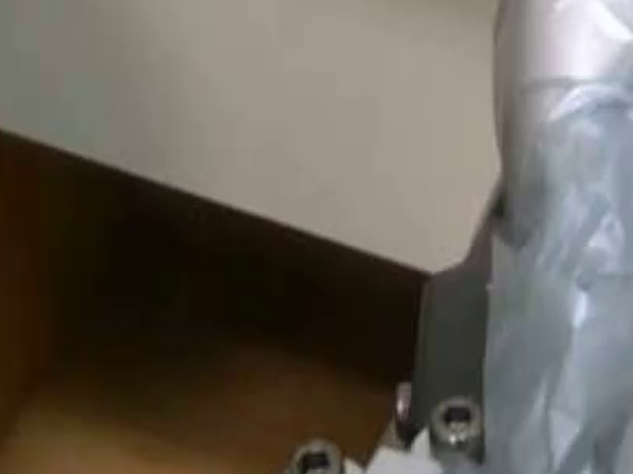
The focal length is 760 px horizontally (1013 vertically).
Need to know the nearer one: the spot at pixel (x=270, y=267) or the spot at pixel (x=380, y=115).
spot at pixel (x=380, y=115)

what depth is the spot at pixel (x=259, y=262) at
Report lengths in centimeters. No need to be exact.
71

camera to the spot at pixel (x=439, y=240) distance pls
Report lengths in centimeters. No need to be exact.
40

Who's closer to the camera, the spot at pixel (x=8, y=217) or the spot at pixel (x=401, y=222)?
spot at pixel (x=401, y=222)

